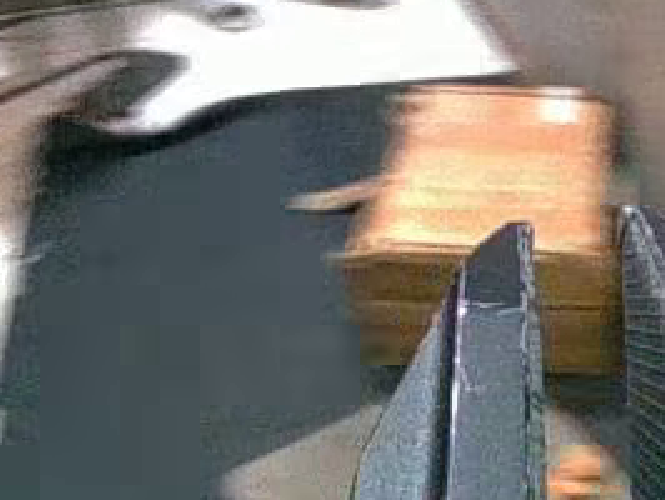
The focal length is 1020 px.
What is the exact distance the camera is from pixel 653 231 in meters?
0.114

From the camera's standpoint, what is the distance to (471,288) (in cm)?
9.2

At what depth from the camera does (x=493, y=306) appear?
88 mm

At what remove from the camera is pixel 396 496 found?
0.074m
